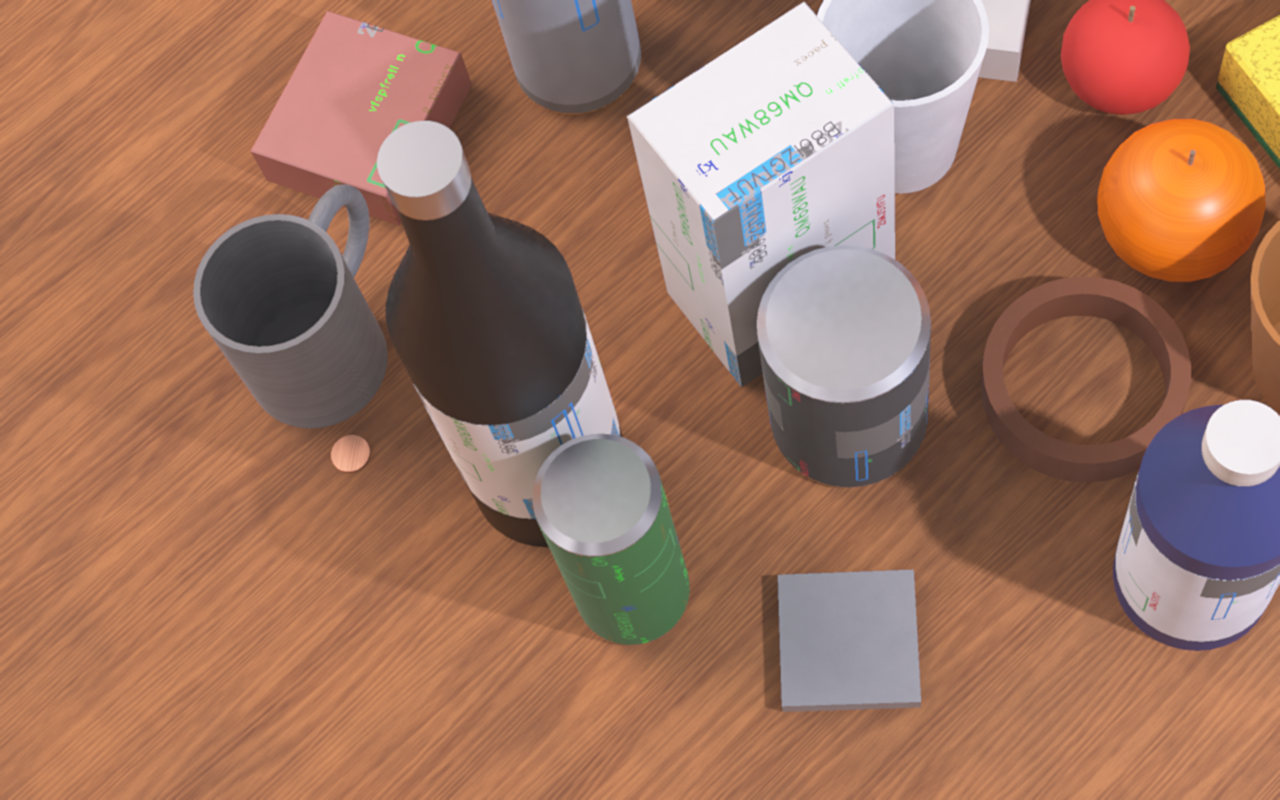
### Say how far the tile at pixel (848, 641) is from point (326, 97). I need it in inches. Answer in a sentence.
The distance is about 15.0 in.

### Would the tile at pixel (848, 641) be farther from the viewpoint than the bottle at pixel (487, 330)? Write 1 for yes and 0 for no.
1

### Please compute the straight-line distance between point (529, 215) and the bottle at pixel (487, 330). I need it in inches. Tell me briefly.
Around 10.6 in.

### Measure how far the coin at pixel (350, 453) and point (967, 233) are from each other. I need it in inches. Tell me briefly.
12.5 in or so.

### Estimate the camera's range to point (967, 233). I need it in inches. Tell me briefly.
Roughly 40.7 in from the viewpoint.

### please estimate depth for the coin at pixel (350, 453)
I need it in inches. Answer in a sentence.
I'd say 40.3 in.

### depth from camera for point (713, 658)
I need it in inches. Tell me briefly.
Maybe 38.0 in.

